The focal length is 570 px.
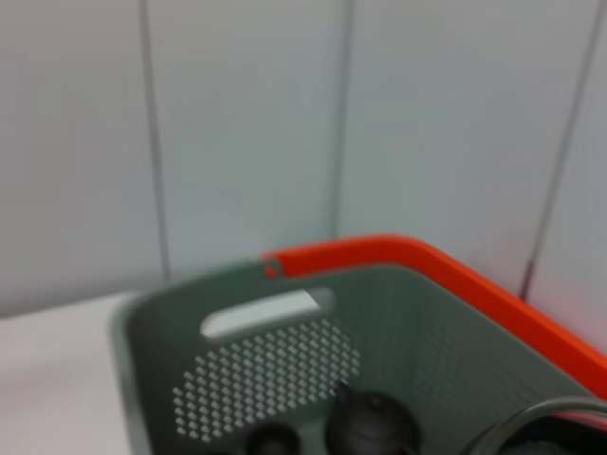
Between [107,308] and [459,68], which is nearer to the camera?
[459,68]

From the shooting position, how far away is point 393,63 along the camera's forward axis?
0.608m

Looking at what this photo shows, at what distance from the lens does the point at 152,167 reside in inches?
26.92

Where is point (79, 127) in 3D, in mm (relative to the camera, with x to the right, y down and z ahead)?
(-250, -113, 631)

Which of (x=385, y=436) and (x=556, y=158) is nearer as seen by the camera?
(x=556, y=158)

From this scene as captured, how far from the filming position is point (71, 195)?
26.07 inches

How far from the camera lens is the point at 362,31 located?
0.654 meters

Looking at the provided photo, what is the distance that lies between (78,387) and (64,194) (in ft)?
0.714

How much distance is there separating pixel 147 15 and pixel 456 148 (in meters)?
0.347

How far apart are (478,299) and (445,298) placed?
36mm

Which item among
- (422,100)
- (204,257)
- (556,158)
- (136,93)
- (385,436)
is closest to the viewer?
(556,158)

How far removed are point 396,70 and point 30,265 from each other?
1.558ft

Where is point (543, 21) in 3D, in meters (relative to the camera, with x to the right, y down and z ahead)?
(0.164, -0.146, 0.405)

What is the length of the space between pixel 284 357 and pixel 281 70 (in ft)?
1.173

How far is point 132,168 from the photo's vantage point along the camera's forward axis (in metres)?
0.675

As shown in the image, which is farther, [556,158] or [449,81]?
[449,81]

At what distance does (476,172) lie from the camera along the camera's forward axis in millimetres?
496

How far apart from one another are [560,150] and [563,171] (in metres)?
0.015

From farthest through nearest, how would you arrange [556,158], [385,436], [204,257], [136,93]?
[204,257] > [136,93] > [385,436] > [556,158]

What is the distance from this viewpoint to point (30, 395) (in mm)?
571

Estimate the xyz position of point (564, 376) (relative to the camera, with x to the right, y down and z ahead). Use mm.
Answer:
(168, 96, 381)

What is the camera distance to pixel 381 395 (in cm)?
50.2

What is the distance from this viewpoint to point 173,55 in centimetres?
63.3
